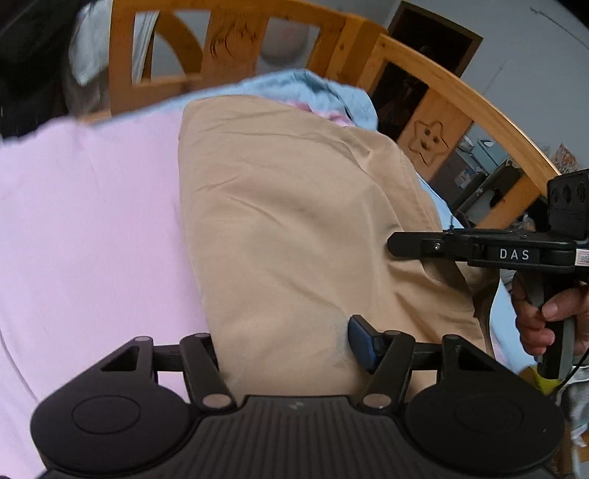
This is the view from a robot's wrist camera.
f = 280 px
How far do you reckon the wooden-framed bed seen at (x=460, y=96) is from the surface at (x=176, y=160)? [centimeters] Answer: 51.2 centimeters
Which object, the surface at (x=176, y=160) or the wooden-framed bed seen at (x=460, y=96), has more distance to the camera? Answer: the wooden-framed bed seen at (x=460, y=96)
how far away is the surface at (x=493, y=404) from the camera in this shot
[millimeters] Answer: 47 millimeters
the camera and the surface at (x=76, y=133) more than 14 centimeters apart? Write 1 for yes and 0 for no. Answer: 1
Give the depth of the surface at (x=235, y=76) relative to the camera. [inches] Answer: 18.3 inches
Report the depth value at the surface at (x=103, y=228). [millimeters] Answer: 233 millimeters
